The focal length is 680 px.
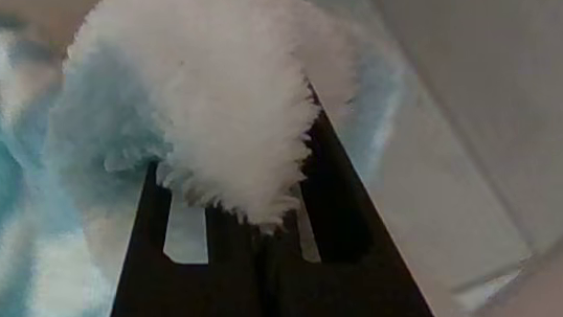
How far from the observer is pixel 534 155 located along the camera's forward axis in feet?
1.167

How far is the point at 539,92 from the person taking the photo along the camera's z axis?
328mm

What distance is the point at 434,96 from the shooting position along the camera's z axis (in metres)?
0.428

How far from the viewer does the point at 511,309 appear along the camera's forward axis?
1.586ft

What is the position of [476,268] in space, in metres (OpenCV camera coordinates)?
(0.103, 0.058, 0.391)

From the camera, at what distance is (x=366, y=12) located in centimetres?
45.4

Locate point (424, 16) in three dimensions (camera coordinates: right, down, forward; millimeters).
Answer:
(80, -82, 396)

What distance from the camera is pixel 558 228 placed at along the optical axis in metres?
0.365

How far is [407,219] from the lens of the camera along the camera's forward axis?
397 millimetres

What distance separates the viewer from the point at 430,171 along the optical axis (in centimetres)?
41.0

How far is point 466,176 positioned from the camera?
1.348 feet
